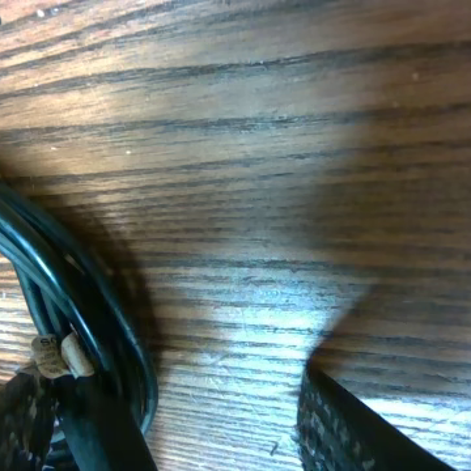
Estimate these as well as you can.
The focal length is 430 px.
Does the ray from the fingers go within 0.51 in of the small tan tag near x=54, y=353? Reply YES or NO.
NO
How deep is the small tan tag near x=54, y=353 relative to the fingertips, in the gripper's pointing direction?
I'd say 0.8 cm.
